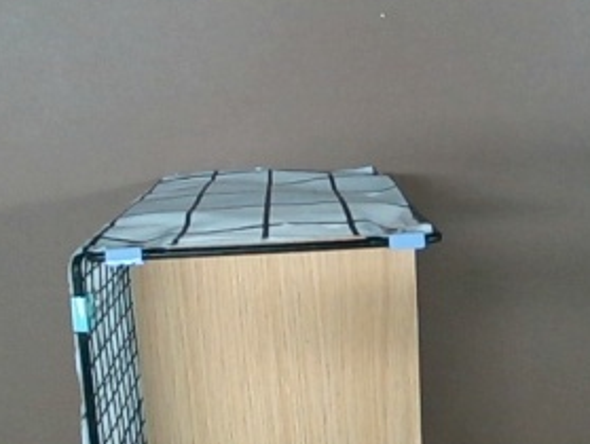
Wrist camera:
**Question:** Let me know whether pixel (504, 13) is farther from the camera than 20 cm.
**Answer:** Yes

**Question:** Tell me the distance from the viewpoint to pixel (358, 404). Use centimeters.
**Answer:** Around 40.9 cm

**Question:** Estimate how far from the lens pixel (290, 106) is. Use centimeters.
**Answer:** Around 55.5 cm

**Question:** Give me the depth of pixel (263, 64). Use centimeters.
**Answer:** Around 54.9 cm

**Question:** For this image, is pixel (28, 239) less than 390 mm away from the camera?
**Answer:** No

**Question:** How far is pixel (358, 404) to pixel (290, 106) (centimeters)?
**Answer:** Around 22.6 cm

